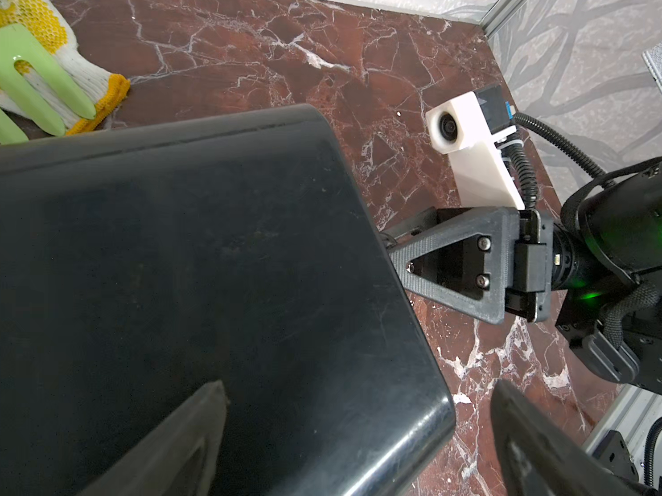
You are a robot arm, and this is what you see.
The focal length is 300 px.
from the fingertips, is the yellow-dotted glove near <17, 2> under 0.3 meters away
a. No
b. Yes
a.
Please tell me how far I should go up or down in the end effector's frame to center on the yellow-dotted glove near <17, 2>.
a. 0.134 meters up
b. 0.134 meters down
a.
